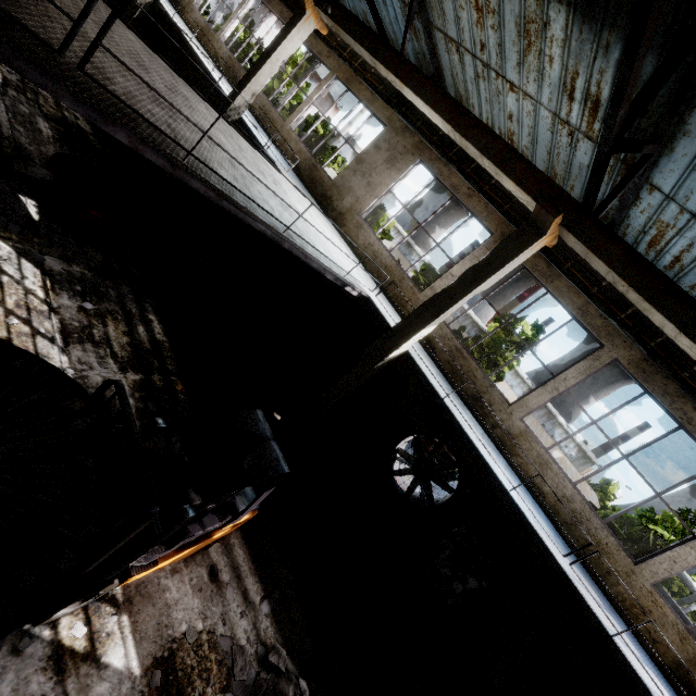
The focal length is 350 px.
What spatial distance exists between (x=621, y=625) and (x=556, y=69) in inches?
433

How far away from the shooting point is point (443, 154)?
10.9 m

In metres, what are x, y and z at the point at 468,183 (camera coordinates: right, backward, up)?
(3.62, -10.48, 4.96)

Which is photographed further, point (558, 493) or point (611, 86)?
point (558, 493)

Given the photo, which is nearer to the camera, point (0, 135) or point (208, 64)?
point (0, 135)

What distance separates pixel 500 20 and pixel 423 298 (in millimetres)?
6269

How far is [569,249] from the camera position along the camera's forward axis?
895 cm

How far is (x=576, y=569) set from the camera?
712 centimetres

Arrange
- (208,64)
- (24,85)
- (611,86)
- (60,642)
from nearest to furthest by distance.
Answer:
(60,642) → (611,86) → (24,85) → (208,64)

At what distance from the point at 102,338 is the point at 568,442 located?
170 feet

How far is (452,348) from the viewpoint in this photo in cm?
998

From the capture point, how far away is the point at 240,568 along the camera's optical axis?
5.92 m

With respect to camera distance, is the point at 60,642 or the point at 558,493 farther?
the point at 558,493

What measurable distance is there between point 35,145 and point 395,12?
35.2ft

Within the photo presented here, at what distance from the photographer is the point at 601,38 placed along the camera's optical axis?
17.7 feet

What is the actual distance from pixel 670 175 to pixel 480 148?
10.9 feet

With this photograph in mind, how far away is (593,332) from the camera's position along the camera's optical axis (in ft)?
28.0

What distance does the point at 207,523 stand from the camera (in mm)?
4711

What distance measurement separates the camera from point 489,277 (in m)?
6.85

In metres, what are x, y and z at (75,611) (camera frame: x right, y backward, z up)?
(-3.12, -3.99, -3.02)

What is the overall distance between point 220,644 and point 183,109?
8.10 metres

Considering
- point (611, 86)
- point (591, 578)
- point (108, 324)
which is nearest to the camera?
point (611, 86)

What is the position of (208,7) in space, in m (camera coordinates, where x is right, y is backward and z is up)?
(-21.27, -52.97, 51.89)
